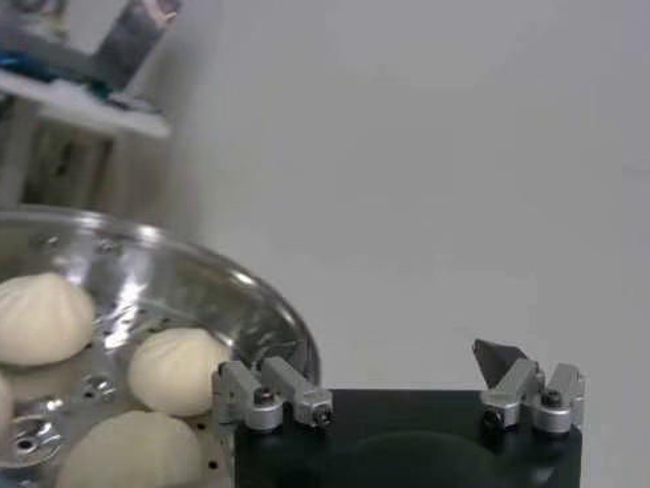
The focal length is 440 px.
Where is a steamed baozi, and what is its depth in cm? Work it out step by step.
Location: (29, 321)
Opposite edges: (30, 276), (30, 365)
Size in pixels = 365 − 276 = 89 px
Actual size ≈ 6.4 cm
Depth = focal length × actual size / size in pixels = 440 × 6.4 / 89 = 31.6 cm
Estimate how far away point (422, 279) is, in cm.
54.5
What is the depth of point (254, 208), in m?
0.841
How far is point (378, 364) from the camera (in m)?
0.571
